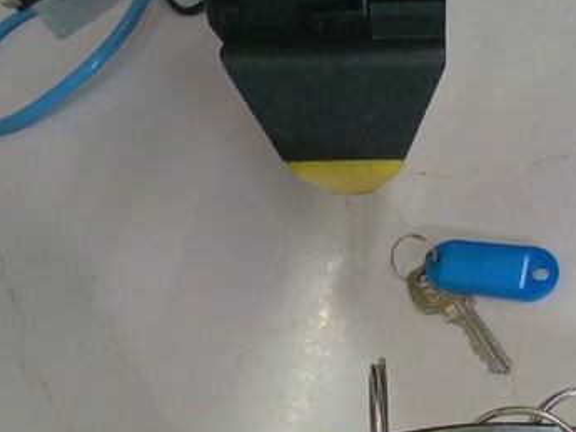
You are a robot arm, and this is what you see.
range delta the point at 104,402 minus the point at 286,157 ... 87 millimetres
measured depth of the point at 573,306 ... 212 millimetres
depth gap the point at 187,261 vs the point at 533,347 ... 93 millimetres
